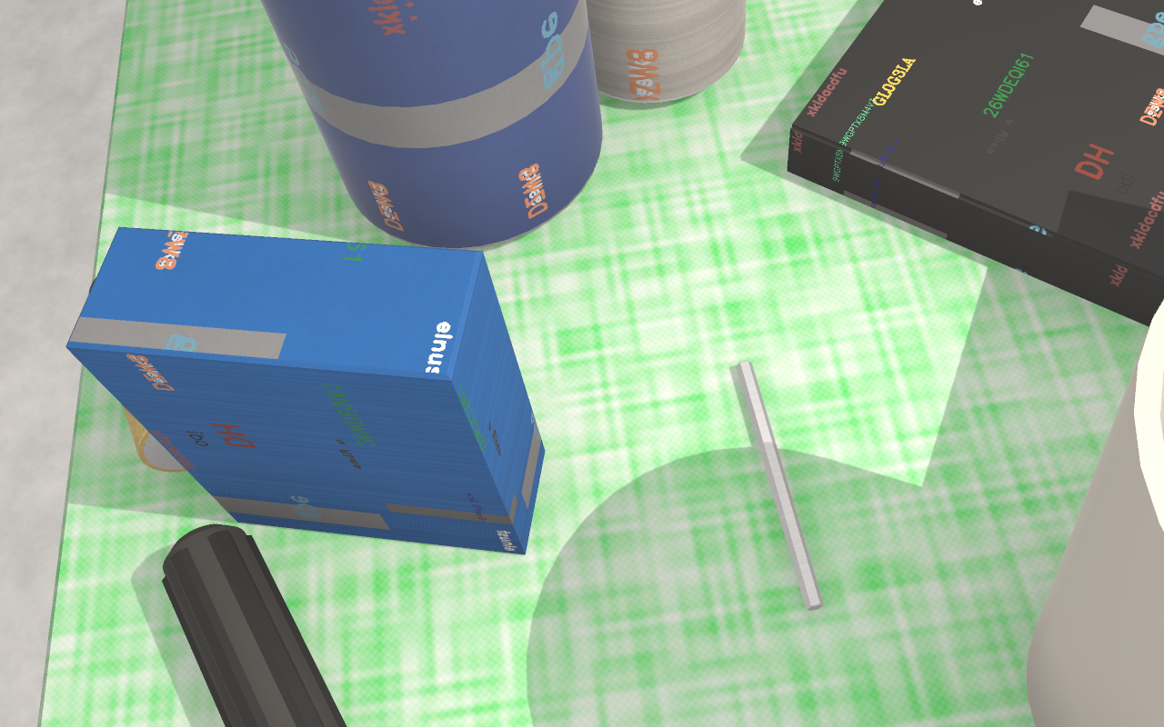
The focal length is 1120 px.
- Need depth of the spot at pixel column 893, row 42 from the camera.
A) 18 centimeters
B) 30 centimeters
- B) 30 centimeters
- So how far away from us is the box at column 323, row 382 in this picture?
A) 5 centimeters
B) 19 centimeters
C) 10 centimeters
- B) 19 centimeters
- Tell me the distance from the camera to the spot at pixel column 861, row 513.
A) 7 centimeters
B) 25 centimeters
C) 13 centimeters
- B) 25 centimeters
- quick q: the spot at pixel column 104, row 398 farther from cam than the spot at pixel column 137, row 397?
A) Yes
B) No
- A) Yes
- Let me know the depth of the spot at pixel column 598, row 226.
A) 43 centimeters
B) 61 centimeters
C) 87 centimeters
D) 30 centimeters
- D) 30 centimeters
